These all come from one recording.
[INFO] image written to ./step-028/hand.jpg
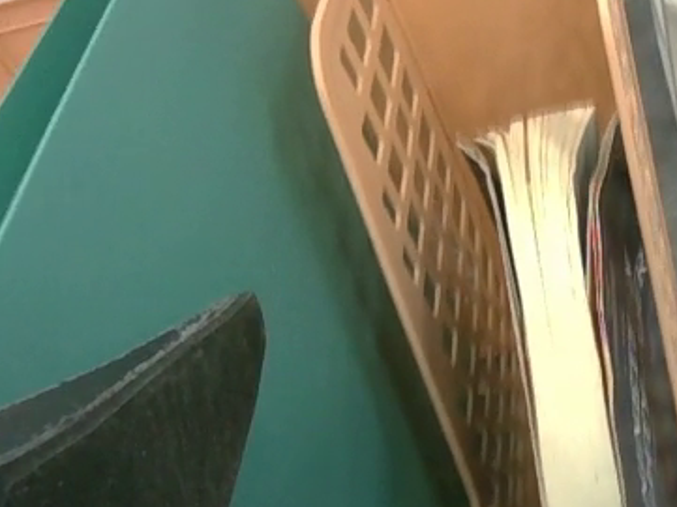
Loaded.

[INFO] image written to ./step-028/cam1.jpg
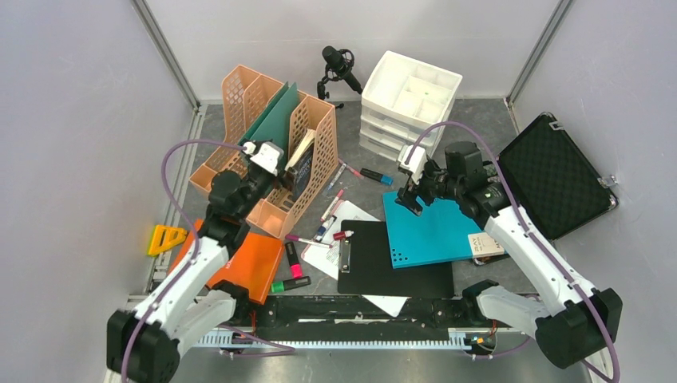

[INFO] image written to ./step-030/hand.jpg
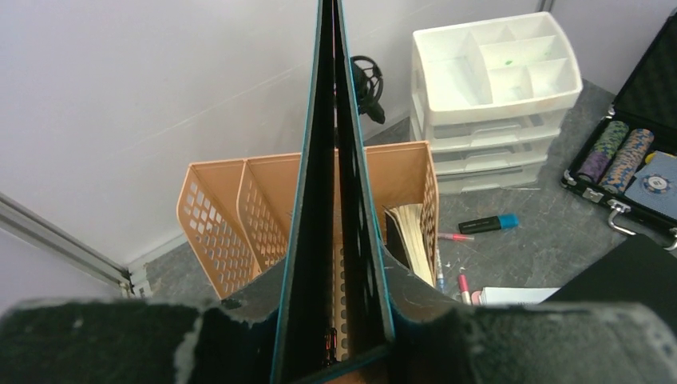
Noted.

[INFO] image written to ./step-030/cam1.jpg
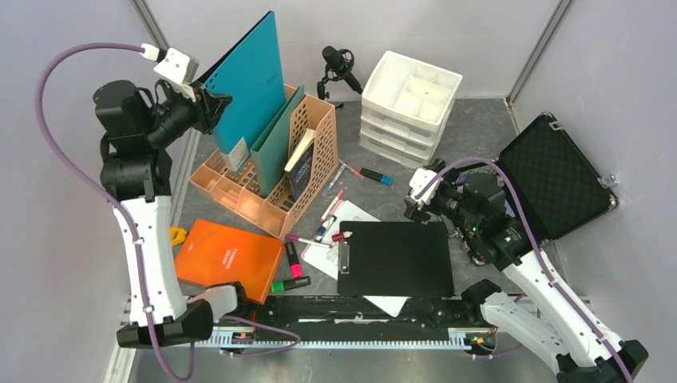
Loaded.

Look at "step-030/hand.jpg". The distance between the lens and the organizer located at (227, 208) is five hundred fifty-four millimetres.
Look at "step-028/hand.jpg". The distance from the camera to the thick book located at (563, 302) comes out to two hundred five millimetres.
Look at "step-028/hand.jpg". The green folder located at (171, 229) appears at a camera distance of one hundred ninety-three millimetres.
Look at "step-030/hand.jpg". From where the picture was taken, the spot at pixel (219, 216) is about five hundred forty-four millimetres away.
